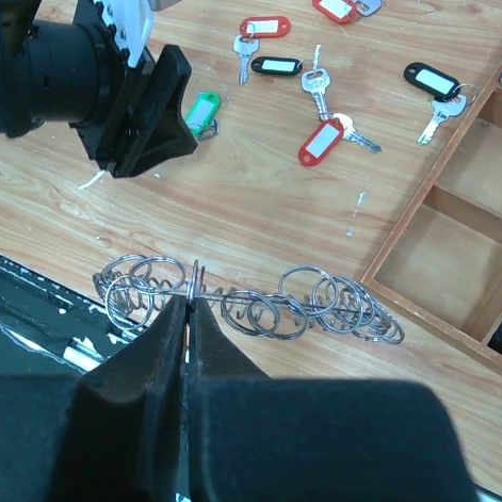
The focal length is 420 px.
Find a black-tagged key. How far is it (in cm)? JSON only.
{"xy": [442, 85], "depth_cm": 34.8}
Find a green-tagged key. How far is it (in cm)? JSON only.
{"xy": [201, 114], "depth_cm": 40.1}
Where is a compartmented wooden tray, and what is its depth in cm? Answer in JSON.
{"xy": [452, 258], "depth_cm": 32.7}
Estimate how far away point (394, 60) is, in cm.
36.7
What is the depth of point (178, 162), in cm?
40.6
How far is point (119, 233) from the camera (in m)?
0.41
